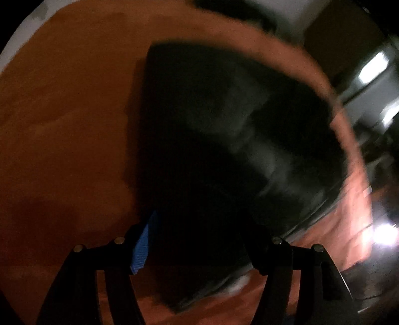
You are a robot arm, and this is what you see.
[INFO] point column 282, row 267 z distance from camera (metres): 0.05
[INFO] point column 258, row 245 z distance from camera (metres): 0.07
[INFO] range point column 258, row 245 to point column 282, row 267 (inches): 1
